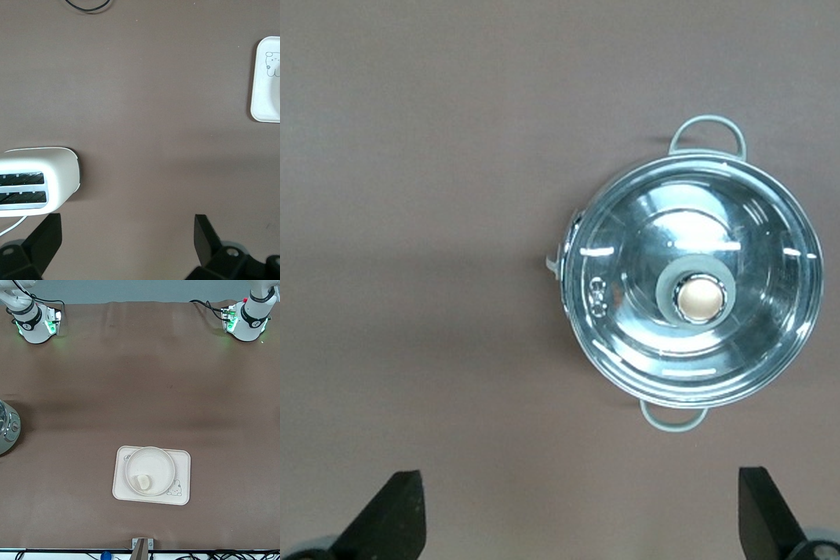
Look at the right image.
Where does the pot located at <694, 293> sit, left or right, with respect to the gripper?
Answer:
Right.
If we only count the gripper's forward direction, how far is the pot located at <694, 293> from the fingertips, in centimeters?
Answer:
28.9cm.
